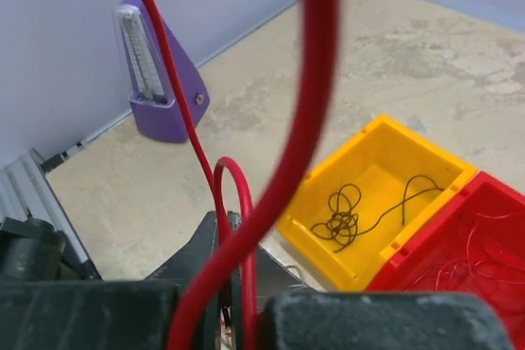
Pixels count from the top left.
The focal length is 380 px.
If you ran np.fliplr on the photo, which side would the yellow tray at (386, 155) appear on, left or right?
Answer:
left
Suppose a robot must pull the red tray at (450, 246), not push it, so it ends up further off-centre in the image. Which side of the red tray at (450, 246) should the gripper hold, right or left?
Answer:
right
